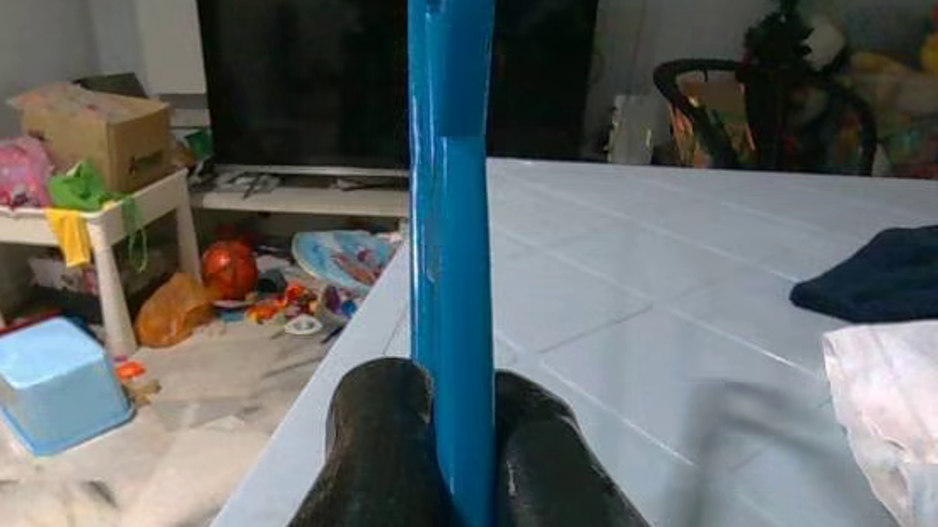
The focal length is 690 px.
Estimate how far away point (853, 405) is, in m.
0.27
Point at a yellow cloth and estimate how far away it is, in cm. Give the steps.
Position in the image: (69, 225)
Endpoints: (61, 210), (83, 264)
Size in the image = √((83 - 61)² + (264 - 210)²) = 58 px
True size ≈ 13.1 cm
Distance = focal length × true size / size in the image = 690 × 13.1 / 58 = 155.8 cm
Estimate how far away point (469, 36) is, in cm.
8.5
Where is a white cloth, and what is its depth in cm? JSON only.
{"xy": [884, 367], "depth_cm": 27.8}
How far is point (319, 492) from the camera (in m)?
0.07
